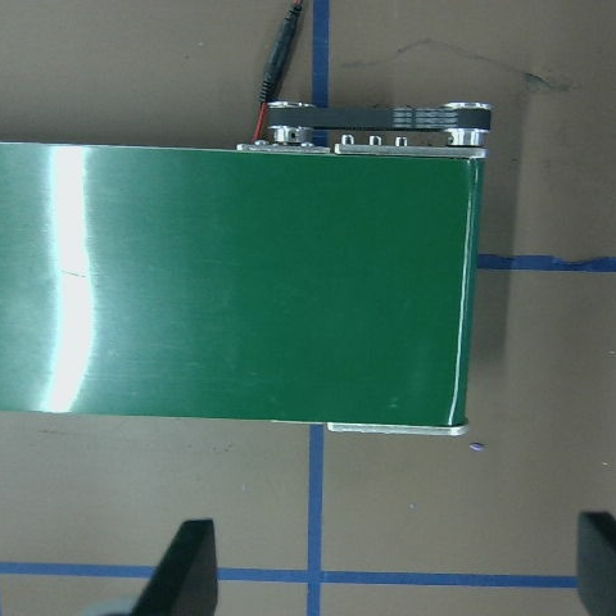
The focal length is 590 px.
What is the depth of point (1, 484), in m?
0.436
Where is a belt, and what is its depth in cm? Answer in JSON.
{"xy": [257, 284], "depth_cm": 32.7}
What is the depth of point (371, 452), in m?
0.423
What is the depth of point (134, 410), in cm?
34.0
